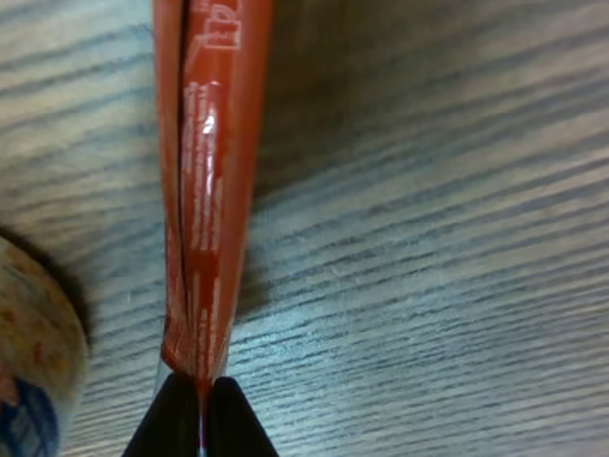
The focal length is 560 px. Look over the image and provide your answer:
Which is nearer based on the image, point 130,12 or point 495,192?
point 130,12

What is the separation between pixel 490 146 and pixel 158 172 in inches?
2.55

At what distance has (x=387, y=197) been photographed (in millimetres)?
116

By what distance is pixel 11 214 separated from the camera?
113mm

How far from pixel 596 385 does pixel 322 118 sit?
0.090m

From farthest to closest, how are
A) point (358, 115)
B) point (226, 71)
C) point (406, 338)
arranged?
point (406, 338)
point (358, 115)
point (226, 71)

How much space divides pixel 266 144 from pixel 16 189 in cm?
5.4

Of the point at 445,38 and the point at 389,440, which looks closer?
the point at 445,38

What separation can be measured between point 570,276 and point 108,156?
0.324 ft

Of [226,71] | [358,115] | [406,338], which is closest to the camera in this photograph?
[226,71]

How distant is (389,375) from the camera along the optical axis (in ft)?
0.450

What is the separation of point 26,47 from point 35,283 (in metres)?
0.049

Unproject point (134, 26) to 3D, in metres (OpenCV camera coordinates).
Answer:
(-0.031, -0.037, 0.097)

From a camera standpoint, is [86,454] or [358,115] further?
[86,454]

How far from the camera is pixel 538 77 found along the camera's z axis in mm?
107

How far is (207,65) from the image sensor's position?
0.284ft

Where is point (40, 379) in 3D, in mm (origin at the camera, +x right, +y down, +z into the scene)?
(-50, 29, 99)

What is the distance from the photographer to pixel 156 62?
9.2cm

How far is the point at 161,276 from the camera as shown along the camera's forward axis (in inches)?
4.80

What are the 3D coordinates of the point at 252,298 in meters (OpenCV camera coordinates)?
(-0.012, 0.016, 0.126)

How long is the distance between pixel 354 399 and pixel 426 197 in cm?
5.5

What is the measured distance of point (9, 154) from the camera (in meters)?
0.107

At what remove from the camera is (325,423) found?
0.144m
